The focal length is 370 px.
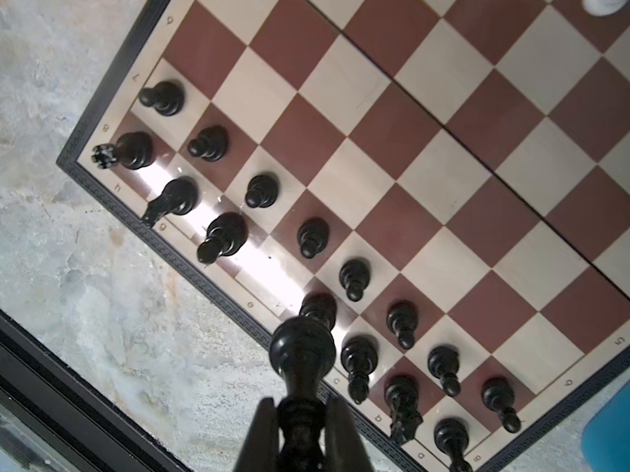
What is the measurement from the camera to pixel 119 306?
236mm

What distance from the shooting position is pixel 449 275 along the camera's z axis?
0.631ft

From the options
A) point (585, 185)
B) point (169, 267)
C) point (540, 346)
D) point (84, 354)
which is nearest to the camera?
point (585, 185)

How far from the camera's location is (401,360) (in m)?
0.208

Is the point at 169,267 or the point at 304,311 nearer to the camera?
the point at 304,311

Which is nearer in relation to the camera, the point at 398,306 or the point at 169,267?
the point at 398,306

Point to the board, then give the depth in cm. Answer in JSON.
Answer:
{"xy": [444, 106], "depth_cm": 17.0}

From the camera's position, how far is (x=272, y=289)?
0.204 m

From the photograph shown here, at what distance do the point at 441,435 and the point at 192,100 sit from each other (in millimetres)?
207

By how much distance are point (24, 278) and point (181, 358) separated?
0.114 m

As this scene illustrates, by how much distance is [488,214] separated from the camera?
0.597 feet

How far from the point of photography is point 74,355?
9.83 inches

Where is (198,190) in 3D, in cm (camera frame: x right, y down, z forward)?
(-6.0, -2.3, 19.3)

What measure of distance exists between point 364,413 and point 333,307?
62 mm

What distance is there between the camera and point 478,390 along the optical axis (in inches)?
8.17

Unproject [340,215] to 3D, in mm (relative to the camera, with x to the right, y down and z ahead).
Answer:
(13, -10, 189)

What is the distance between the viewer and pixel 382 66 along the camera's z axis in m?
0.168

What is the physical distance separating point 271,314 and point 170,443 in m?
0.128
